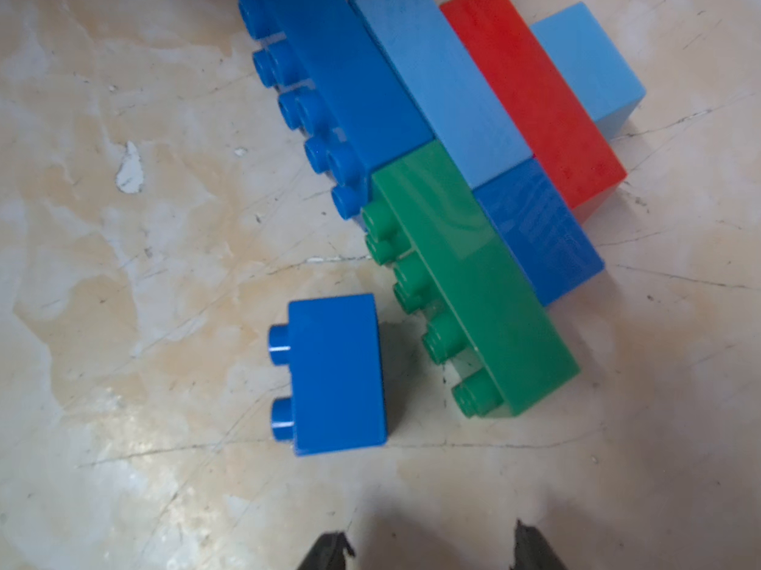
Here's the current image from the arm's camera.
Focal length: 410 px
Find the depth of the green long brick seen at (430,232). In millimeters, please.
approx. 99 millimeters
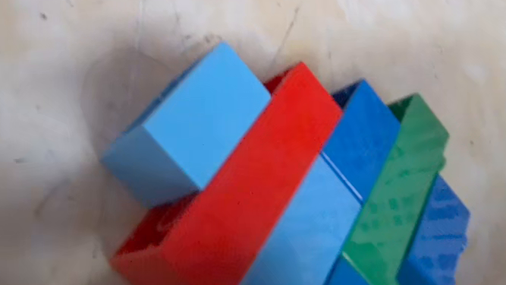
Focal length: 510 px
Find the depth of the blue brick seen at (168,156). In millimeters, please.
approx. 114 millimeters
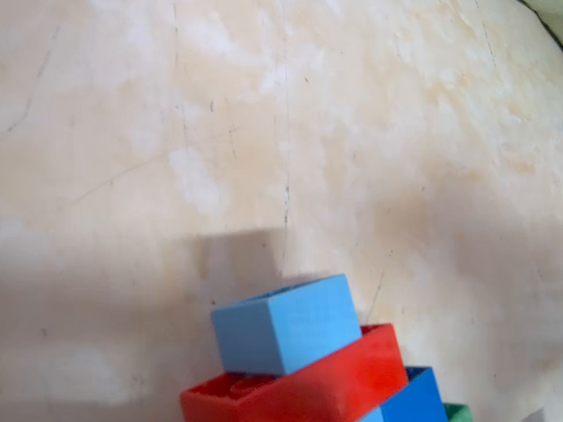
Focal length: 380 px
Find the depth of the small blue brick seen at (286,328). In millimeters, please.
approx. 101 millimeters
